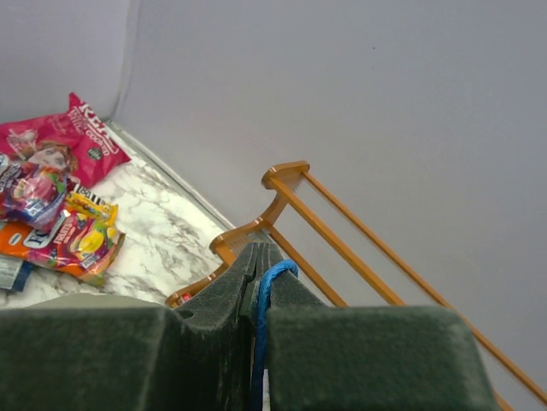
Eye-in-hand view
Question: Does the spot at (21,166) fall at a range of less than 910 mm from the camera? (yes/no)
Answer: Yes

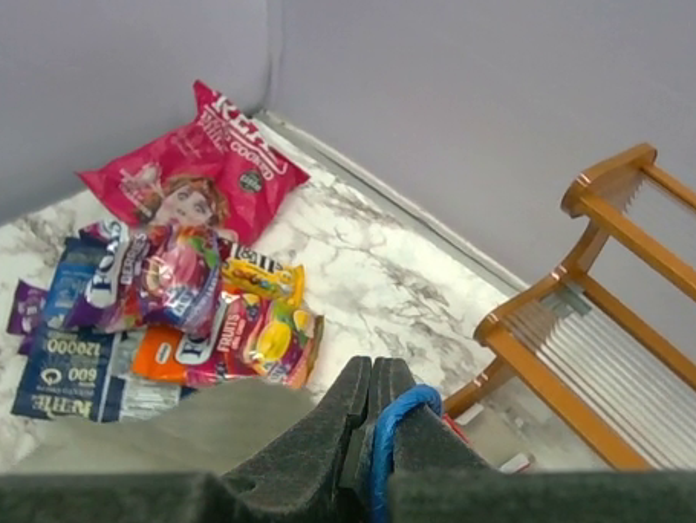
Question: Does the spot at (341,383) fall at a range of less than 60 mm from the camera? (yes/no)
Answer: No

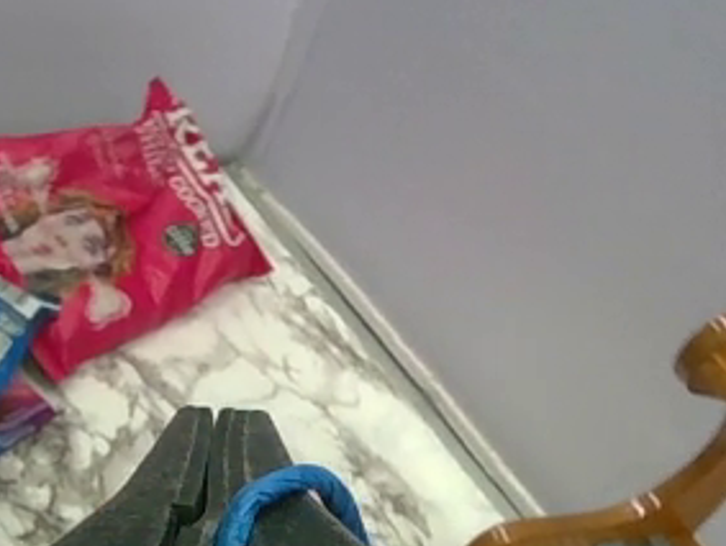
Question: Does the spot at (660,352) fall at a range of less than 1500 mm from the camera? (yes/no)
Answer: Yes

